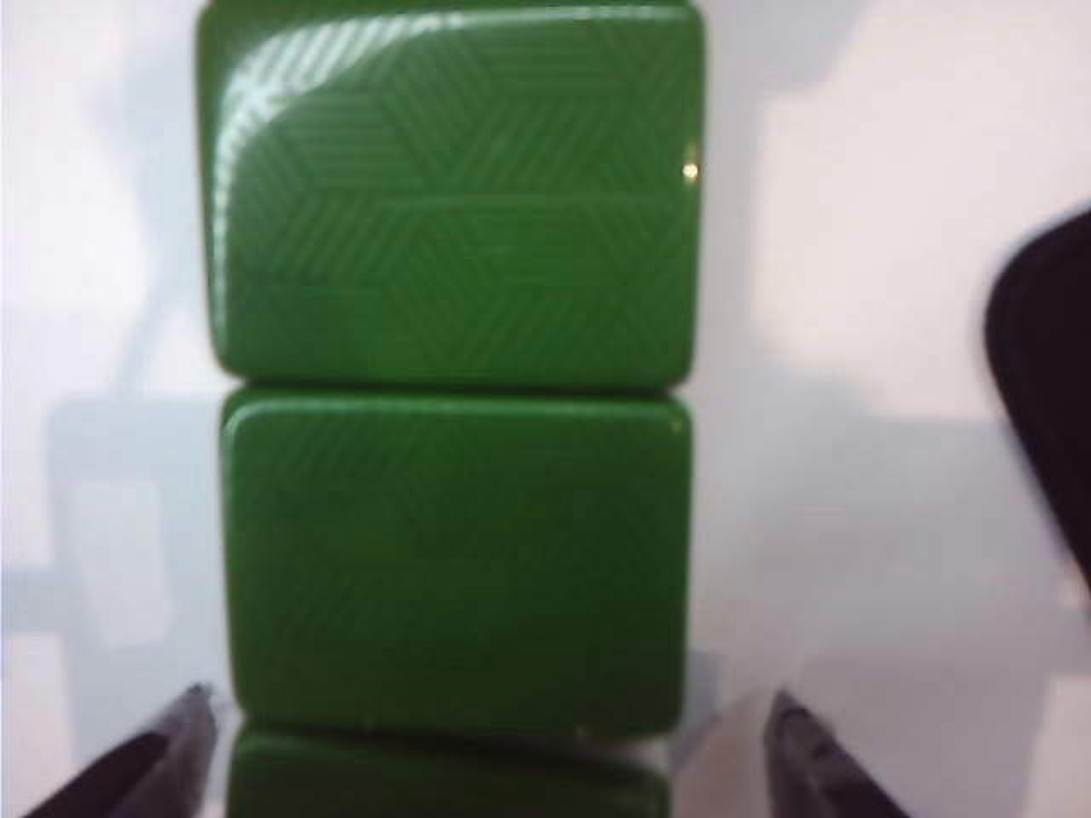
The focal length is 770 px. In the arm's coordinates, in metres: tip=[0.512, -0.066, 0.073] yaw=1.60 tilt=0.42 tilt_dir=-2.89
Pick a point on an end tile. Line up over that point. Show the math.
End tile: pixel (457, 564)
Where the gripper would land: (484, 721)
Error right in the picture ~ 0.001 m
Error up in the picture ~ 0.025 m
Picture right, in the arm's axes = (cos(yaw), sin(yaw)) = (cos(1.60), sin(1.60)) = (-0.029, 1.000)
Picture up, in the arm's axes = (-sin(yaw), cos(yaw)) = (-1.000, -0.029)
Move = error right * picture right + error up * picture up = 0.001 * (-0.029, 1.000) + 0.025 * (-1.000, -0.029) = (-0.025, 0.000) m
New position = tip + move = (0.512, -0.066) + (-0.025, 0.000) = (0.487, -0.066) m
Length of the move = sqrt((-0.025)**2 + 0.000**2) = 0.025 m
Lined up before moving (within 0.02 m)? 0.025 >= 0.02, so no
